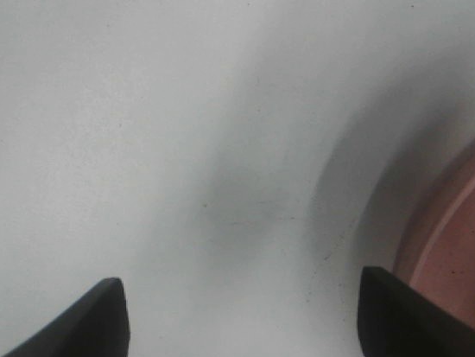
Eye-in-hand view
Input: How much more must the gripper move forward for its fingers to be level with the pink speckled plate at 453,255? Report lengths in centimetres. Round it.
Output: 6 centimetres
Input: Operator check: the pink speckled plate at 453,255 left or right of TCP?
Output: right
